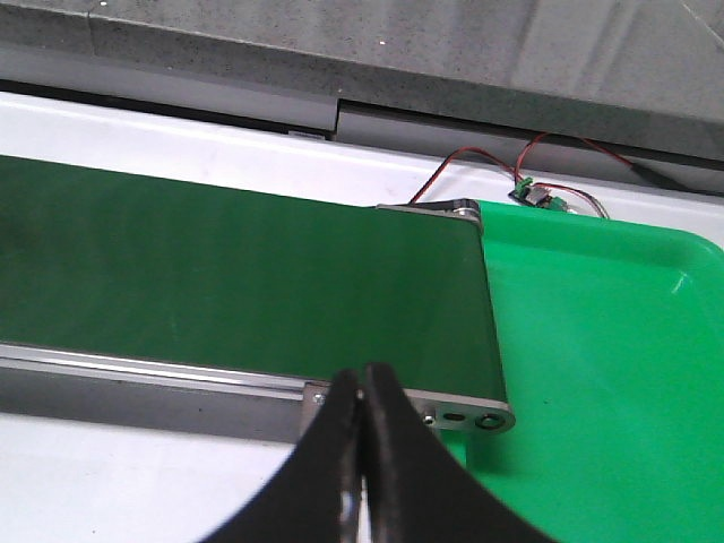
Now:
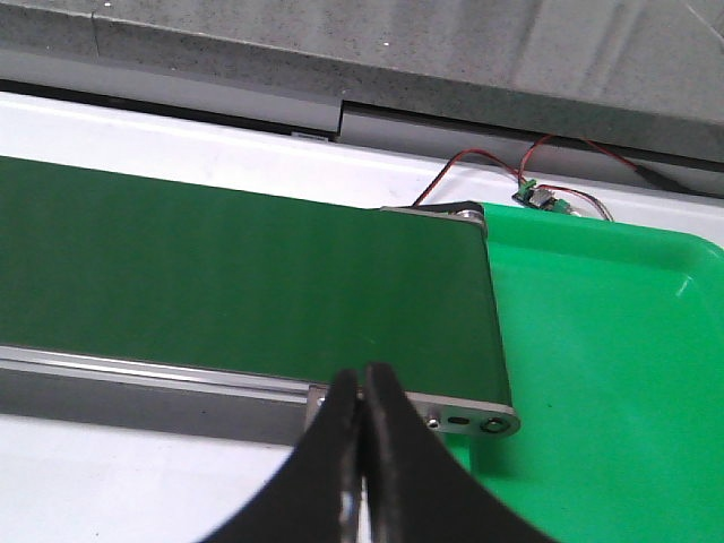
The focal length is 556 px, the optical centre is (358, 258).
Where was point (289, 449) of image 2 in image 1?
[287, 448]
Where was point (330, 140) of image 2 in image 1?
[327, 139]
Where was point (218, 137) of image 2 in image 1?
[215, 136]
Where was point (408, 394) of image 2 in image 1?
[405, 391]
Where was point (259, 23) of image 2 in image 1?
[256, 22]
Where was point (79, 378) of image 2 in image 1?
[76, 376]
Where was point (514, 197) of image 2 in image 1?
[510, 195]
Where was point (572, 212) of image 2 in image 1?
[568, 209]
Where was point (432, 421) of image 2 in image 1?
[428, 417]
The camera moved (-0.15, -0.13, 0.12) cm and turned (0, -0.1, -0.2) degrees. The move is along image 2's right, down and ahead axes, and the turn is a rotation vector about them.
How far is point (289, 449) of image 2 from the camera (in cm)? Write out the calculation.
In image 1: (287, 448)
Lens distortion: small
Corrected for the turn = (287, 448) rotated by (0, 0.1, 0.2) degrees = (287, 448)
Disparity in x = 287 - 289 = -2 px, too small to triangulate
Estimated depth ≈ 33.5 cm
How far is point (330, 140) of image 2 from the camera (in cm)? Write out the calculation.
In image 1: (327, 139)
Lens distortion: small
Corrected for the turn = (327, 139) rotated by (0, 0.1, 0.2) degrees = (328, 139)
Disparity in x = 328 - 330 = -2 px, too small to triangulate
Estimated depth ≈ 57.1 cm
